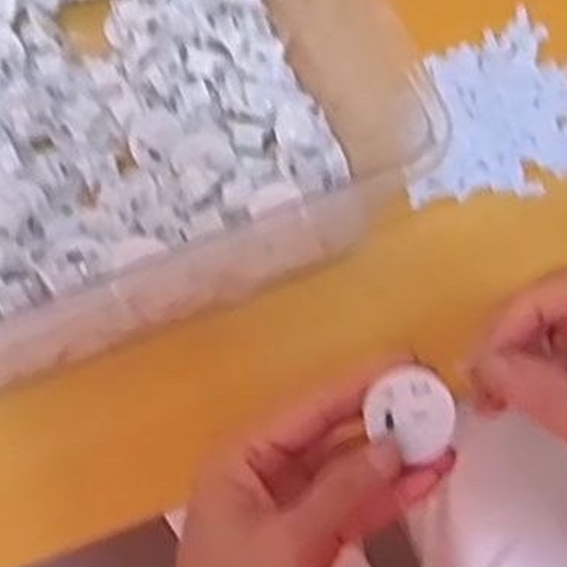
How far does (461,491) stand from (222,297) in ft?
0.540

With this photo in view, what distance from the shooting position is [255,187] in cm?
53.4

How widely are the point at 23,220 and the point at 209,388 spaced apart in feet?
0.820

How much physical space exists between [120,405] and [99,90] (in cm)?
23.6

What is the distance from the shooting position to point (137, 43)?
589 millimetres

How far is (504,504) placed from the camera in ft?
1.844

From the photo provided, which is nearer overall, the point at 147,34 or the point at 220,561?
the point at 220,561

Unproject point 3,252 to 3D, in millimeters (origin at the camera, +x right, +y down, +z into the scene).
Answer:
(-137, -15, 537)

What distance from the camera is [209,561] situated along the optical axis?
35.8 cm

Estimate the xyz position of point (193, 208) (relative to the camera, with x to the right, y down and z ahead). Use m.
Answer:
(-0.045, -0.038, 0.544)

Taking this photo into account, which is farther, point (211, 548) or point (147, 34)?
point (147, 34)

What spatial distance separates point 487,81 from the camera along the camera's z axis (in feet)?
1.966

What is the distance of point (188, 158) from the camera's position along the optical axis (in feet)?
1.819

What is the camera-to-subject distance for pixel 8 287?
52.8 cm

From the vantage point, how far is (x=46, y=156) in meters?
0.573

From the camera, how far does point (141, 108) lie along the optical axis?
578 millimetres

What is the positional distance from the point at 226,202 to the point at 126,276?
0.213 feet

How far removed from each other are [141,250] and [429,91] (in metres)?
0.188

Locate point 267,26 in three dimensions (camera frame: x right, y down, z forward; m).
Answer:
(-0.009, -0.140, 0.588)
